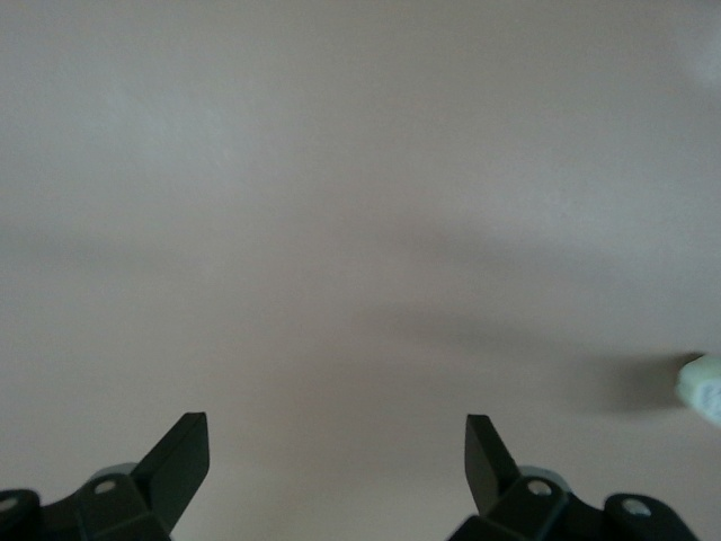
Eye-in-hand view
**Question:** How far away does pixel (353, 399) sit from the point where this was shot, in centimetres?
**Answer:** Roughly 53.0 cm.

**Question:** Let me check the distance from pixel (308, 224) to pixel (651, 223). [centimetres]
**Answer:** About 40.4 cm, straight-line.

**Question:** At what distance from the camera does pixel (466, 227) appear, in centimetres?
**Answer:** It's about 49.7 cm away.

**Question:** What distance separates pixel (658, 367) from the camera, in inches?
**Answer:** Approximately 21.8 in.

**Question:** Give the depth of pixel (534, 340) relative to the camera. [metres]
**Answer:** It's roughly 0.532 m from the lens.

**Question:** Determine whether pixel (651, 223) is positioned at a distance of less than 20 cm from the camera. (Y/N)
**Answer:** N.

